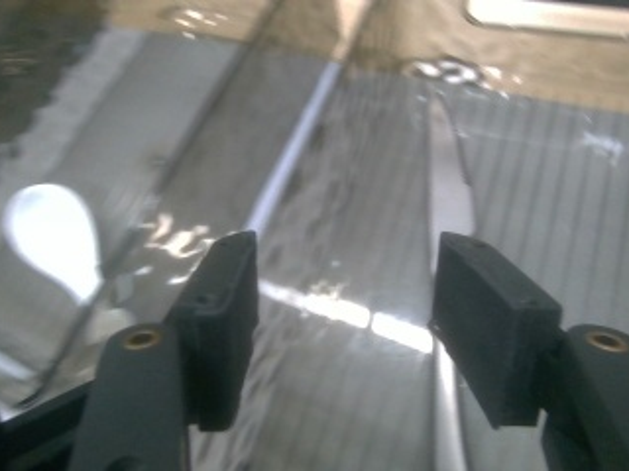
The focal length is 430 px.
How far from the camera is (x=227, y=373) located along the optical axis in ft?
0.224

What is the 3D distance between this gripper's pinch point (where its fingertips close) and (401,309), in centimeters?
10.1

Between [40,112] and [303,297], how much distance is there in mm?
203

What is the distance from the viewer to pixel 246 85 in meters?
0.195

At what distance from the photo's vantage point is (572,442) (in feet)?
0.201

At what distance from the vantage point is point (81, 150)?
28.2 cm

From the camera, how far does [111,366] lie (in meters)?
0.062

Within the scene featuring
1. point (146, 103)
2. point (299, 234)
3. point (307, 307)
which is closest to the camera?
point (299, 234)

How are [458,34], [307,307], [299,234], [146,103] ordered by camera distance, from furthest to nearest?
[146,103]
[458,34]
[307,307]
[299,234]

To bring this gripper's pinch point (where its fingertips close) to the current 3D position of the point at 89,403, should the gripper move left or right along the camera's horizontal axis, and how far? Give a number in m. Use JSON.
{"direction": "left", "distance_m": 0.036}

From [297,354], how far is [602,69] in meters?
0.211

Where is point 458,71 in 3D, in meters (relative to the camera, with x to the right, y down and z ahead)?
(0.084, -0.096, 0.250)

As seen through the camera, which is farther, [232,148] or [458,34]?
[458,34]

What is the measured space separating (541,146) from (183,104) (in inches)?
8.55

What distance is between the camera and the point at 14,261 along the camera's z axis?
0.842 ft

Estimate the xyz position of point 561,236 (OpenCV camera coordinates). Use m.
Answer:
(0.117, 0.000, 0.204)

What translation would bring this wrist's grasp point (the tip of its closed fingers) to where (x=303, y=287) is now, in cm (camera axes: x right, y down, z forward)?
(-1.2, 1.9, 9.5)

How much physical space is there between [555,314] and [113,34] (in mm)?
330

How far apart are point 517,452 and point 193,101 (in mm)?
264

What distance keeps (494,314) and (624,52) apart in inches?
8.16

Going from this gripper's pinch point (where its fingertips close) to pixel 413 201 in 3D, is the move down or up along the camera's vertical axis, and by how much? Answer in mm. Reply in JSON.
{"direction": "up", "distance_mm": 25}

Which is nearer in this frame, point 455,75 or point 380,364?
point 380,364

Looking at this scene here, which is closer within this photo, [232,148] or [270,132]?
[232,148]

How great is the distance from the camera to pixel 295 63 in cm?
23.0

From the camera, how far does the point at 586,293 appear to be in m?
0.192

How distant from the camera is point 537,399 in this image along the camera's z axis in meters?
0.071

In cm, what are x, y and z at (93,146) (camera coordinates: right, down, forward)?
(-14.8, -6.0, 28.2)
